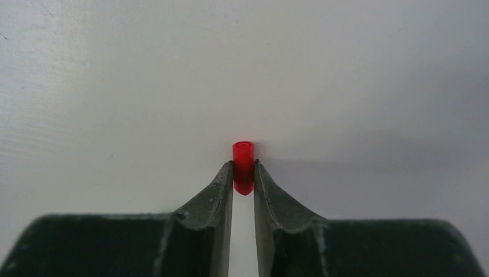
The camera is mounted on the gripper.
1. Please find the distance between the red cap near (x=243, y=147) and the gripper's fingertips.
The gap from the gripper tips to the red cap near (x=243, y=147) is around 0.5 inches.
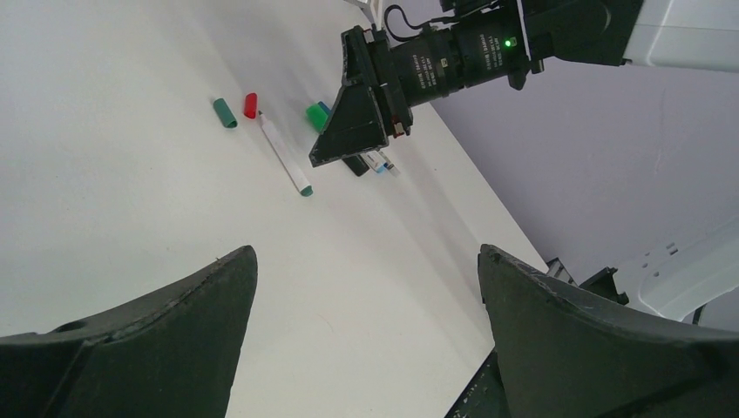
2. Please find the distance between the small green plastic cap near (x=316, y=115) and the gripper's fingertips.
The gap from the gripper tips to the small green plastic cap near (x=316, y=115) is around 13.4 inches.
